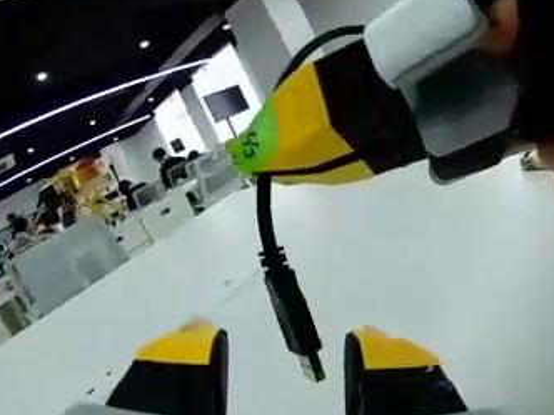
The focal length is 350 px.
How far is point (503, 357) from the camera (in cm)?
14.6
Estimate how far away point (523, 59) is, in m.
0.081
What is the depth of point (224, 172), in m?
2.753
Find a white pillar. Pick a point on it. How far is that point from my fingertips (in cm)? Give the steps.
Where the fingertips would meet: at (271, 297), depth ≈ 12.4 cm
White pillar: at (269, 22), depth ≈ 407.2 cm
Forward = object depth − fingertip depth = 407.2 − 12.4 = 394.8 cm
Right of the fingertips ≈ -10.9 cm
Down from the fingertips ≈ -176.4 cm
Straight-line distance = √(forward² + right² + down²) = √(394.8² + (-10.9)² + (-176.4)²) = 432.6 cm
